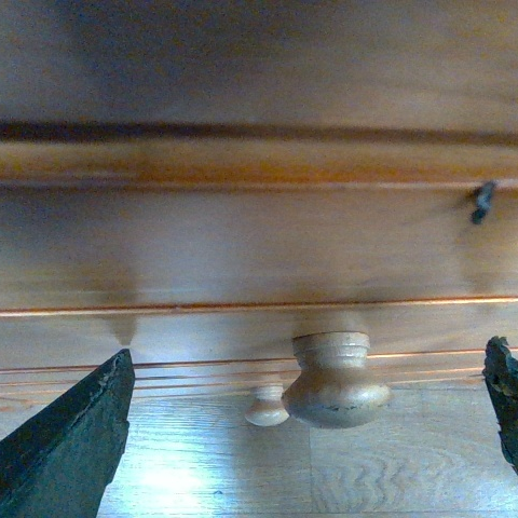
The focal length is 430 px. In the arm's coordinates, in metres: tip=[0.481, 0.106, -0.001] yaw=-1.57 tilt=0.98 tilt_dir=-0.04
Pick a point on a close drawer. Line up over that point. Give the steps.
Close drawer: at (246, 248)
Going straight down, the gripper lands at: (301, 360)
Offset right in the image ≈ -0.015 m
Offset up in the image ≈ 0.004 m
Image right, in the arm's axes = (cos(yaw), sin(yaw)) = (cos(-1.57), sin(-1.57)) = (0.001, -1.000)
Image up, in the arm's axes = (-sin(yaw), cos(yaw)) = (1.000, 0.001)
Move = offset right × image right + offset up × image up = -0.015 × (0.001, -1.000) + 0.004 × (1.000, 0.001) = (0.004, 0.015) m
Target = tip + move = (0.481, 0.106) + (0.004, 0.015) = (0.485, 0.121) m
Length of the move = √(0.004² + 0.015²) = 0.016 m
Lined up before the move (within 0.02 m)? 0.016 < 0.02, so yes
